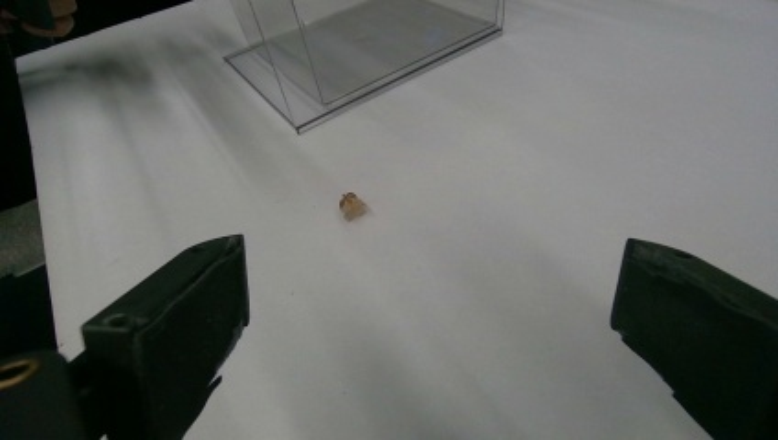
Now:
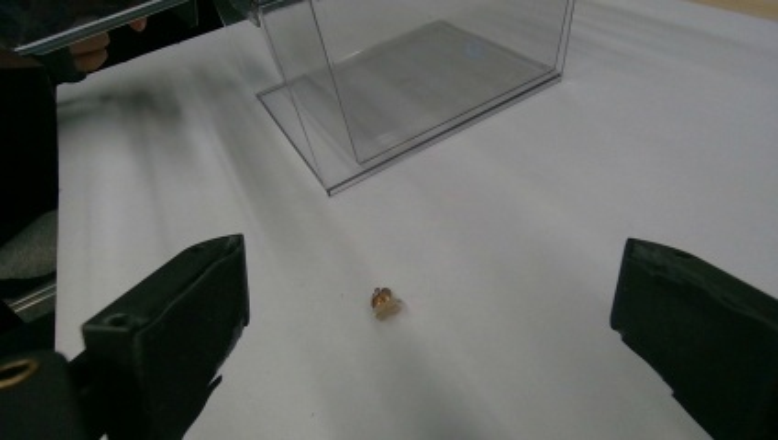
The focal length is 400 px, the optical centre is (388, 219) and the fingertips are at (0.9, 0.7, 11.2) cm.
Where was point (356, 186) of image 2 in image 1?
[323, 124]
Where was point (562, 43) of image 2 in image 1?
[500, 4]
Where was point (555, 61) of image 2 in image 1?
[495, 18]
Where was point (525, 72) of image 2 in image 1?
[469, 28]
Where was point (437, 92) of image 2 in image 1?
[391, 46]
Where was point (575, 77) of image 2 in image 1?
[514, 31]
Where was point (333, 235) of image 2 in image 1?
[303, 163]
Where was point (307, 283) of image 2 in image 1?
[282, 200]
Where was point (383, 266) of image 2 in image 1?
[350, 181]
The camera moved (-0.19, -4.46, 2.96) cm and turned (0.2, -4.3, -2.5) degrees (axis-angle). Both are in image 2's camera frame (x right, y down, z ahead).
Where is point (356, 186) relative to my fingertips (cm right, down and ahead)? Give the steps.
Same point in image 1: (323, 124)
Lens distortion: small
Corrected for the turn = (323, 124) rotated by (-0.2, 4.3, 2.5) degrees = (358, 124)
Shift in y = 124 - 186 = -62 px
Pixels from centre = 124 - 219 = -95 px
Depth = (focal length · move down - pixels from centre · move ahead) / shift = (400 · (-4.46) - (-95) · 2.96) / (-62) = (-1784 - (-281.2)) / (-62) = -1502.8 / (-62) = 24.2 cm
Right of the camera = (x - centre x) · depth / focal length = (356 - 388) · 24.2 / 400 = -1.9 cm
Down from the camera = (y - centre y) · depth / focal length = (186 - 219) · 24.2 / 400 = -2.0 cm
Offset = (right, down, depth) - fingertips = (-1.9, -2.0, 24.2) - (0.9, 0.7, 11.2) = (-2.8, -2.7, 13.0) cm
Between the fingers? no
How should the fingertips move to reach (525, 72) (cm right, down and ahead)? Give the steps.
Same point in image 1: (469, 28)
Lens distortion: small
Corrected for the turn = (469, 28) rotated by (-0.2, 4.3, 2.5) degrees = (509, 31)
Shift in y = 31 - 72 = -41 px
Pixels from centre = 31 - 219 = -188 px
Depth = (focal length · move down - pixels from centre · move ahead) / shift = (400 · (-4.46) - (-188) · 2.96) / (-41) = (-1784 - (-556.48)) / (-41) = -1227.52 / (-41) = 29.9 cm
Right of the camera ≈ 10.3 cm
Down from the camera ≈ -11.1 cm
Offset = (right, down, depth) - fingertips = (10.3, -11.1, 29.9) - (0.9, 0.7, 11.2) = (9.4, -11.8, 18.7) cm
Between the fingers? no
